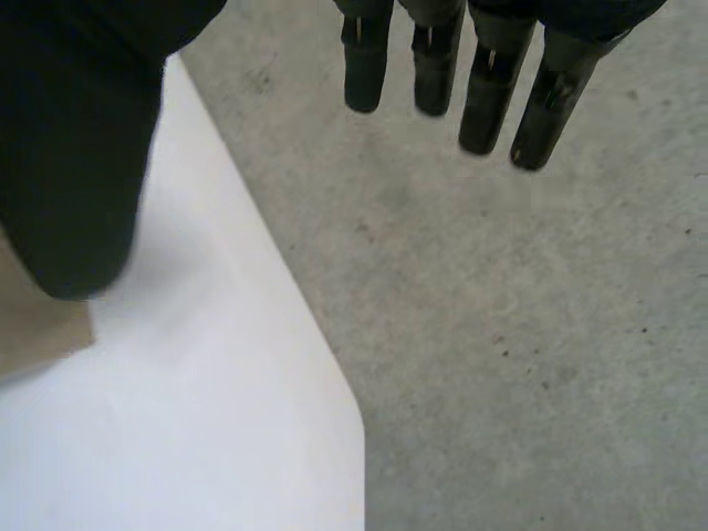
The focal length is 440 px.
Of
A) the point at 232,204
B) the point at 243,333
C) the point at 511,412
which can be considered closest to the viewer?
the point at 243,333

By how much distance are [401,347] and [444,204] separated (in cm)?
19.5

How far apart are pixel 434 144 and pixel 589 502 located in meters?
0.564

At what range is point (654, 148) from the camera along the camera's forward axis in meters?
0.497

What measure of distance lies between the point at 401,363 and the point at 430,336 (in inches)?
2.13

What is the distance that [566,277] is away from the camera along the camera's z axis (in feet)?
1.778

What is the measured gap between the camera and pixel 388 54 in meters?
0.478

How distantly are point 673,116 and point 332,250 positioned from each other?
0.419m

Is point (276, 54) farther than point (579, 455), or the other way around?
point (579, 455)

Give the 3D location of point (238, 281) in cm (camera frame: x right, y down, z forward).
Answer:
(-9.7, 1.7, 38.0)

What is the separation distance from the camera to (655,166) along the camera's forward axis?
0.503 metres

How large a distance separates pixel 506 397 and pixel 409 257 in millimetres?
240

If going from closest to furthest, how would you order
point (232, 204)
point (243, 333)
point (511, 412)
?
point (243, 333), point (232, 204), point (511, 412)

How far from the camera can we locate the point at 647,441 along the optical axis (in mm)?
601

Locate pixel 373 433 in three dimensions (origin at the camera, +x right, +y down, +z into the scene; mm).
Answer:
(33, 240, 610)

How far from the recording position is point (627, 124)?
49.1 cm

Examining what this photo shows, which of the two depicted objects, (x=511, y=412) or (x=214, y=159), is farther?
(x=511, y=412)

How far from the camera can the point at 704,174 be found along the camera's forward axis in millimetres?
503

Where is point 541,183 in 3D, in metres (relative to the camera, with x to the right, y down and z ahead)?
(0.226, -0.093, 0.512)

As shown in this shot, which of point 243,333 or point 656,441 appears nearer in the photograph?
point 243,333

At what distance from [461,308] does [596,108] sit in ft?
0.911

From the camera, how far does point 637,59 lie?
1.552ft

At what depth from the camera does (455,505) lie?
63.8 cm
